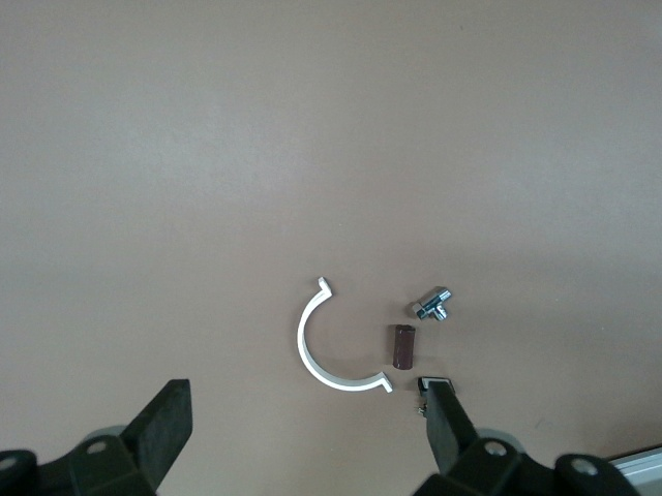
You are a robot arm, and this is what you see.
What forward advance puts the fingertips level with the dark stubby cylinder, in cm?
41.8 cm
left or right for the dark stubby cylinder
right
